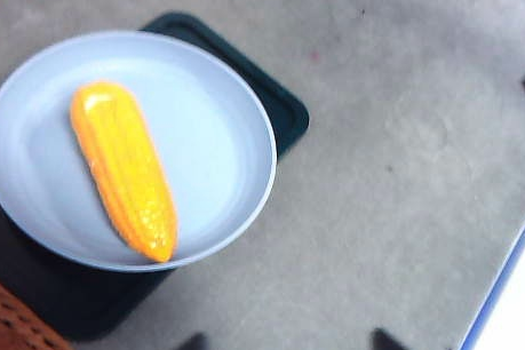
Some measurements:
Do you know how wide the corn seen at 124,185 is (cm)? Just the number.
4.7
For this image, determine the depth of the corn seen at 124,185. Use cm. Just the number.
35.2
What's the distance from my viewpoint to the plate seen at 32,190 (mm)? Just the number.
361
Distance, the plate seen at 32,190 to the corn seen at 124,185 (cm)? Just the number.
6.6
